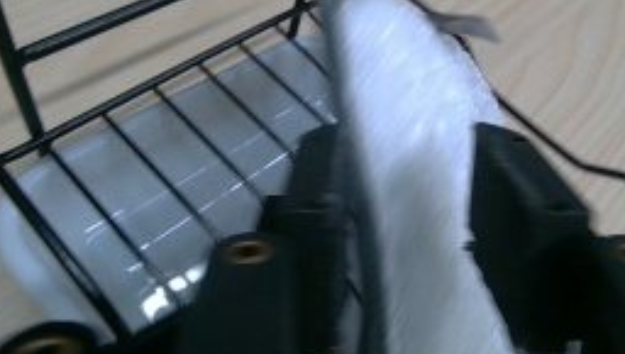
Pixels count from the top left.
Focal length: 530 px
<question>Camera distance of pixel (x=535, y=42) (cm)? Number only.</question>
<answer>27.9</answer>
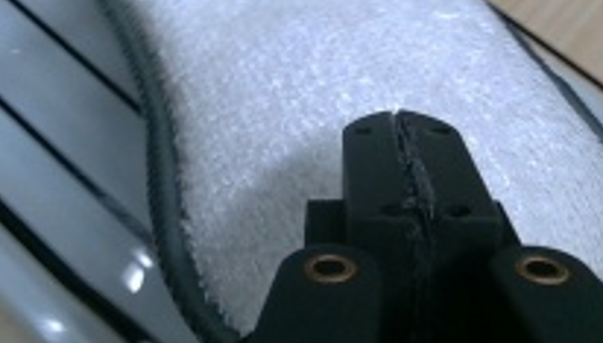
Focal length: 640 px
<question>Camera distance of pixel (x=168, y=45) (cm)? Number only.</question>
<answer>12.3</answer>
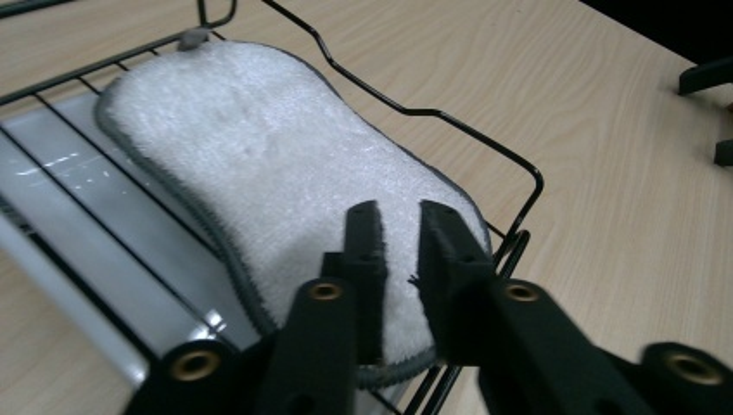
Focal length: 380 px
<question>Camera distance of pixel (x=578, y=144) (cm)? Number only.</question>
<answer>27.6</answer>
